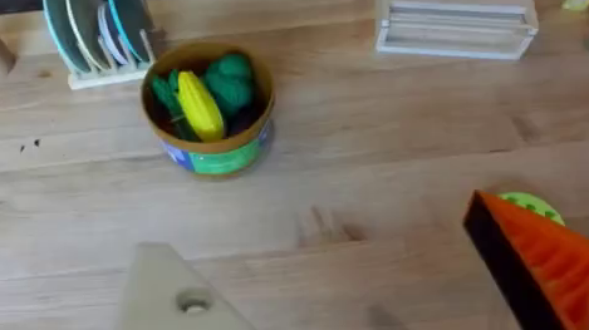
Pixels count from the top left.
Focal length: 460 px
Prompt: Give me the width of the ridged yellow vegetable at (201, 111), please. I need it in cm.
Response: 3.2 cm

Prompt: Compared to 30 cm, is the bucket at (217, 158) wider? Write 1 for yes and 0 for no.
Response: 0

Prompt: How long is the ridged yellow vegetable at (201, 111) please? I need it in cm.
Response: 7.9 cm

